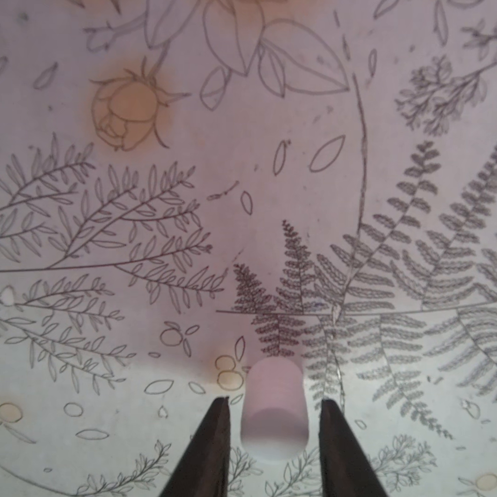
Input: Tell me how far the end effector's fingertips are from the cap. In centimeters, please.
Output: 1.0 centimeters.
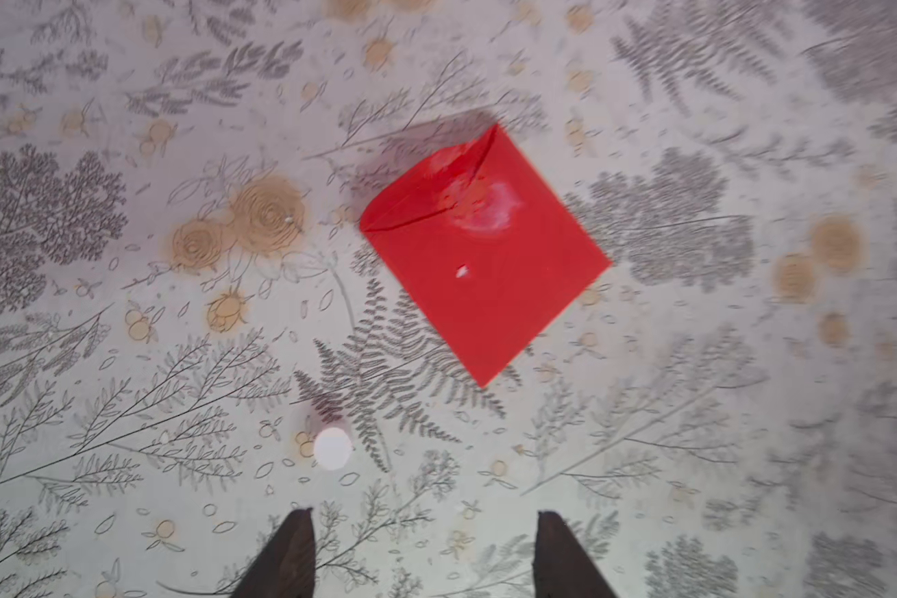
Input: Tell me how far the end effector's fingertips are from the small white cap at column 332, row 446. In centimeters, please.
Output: 15.4 centimeters.
